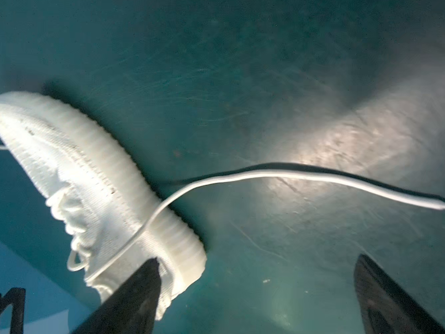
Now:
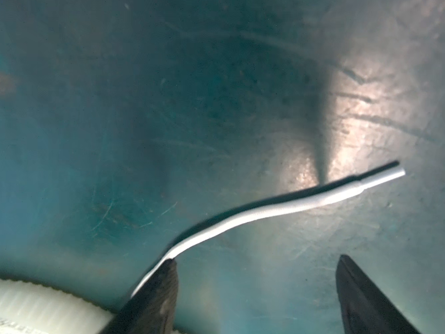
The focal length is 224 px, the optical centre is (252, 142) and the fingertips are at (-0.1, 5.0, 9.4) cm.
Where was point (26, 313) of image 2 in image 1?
[95, 151]
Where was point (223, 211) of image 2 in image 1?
[327, 166]
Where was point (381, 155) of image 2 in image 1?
out of view
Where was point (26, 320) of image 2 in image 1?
[93, 156]
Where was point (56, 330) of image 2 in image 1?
[113, 177]
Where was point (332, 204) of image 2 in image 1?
[411, 205]
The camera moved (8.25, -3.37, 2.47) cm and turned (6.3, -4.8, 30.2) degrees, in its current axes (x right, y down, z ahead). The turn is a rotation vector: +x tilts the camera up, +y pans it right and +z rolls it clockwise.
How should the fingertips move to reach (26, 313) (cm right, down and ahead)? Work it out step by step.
Match in image 1: (95, 151)
Lens distortion: small
Without the rotation = (95, 151) rotated by (-6.3, 4.8, -30.2) degrees = (148, 246)
Shift in x = 148 - 26 = 122 px
Pixels from centre = 148 - 252 = -104 px
Depth = (focal length * move right - pixels from centre * move ahead) / shift = (224 * 8.25 - (-104) * 2.47) / 122 = (1848 - (-256.88)) / 122 = 2104.88 / 122 = 17.3 cm
Right of the camera ≈ -17.5 cm
Down from the camera ≈ 12.4 cm
From the fingertips = (right, down, depth) - fingertips = (-17.5, 12.4, 17.3) - (-0.1, 5.0, 9.4) = (-17.4, 7.4, 7.9) cm
Between the fingers? no
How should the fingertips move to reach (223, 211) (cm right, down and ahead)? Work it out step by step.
Match in image 1: (327, 166)
Lens distortion: small
Without the rotation = (327, 166) rotated by (-6.3, 4.8, -30.2) degrees = (357, 143)
Shift in x = 357 - 223 = 134 px
Pixels from centre = 357 - 252 = 105 px
Depth = (focal length * move right - pixels from centre * move ahead) / shift = (224 * 8.25 - 105 * 2.47) / 134 = (1848 - 259.35) / 134 = 1588.65 / 134 = 11.9 cm
Right of the camera ≈ -1.5 cm
Down from the camera ≈ 3.5 cm
From the fingertips = (right, down, depth) - fingertips = (-1.5, 3.5, 11.9) - (-0.1, 5.0, 9.4) = (-1.4, -1.5, 2.5) cm
Between the fingers? no
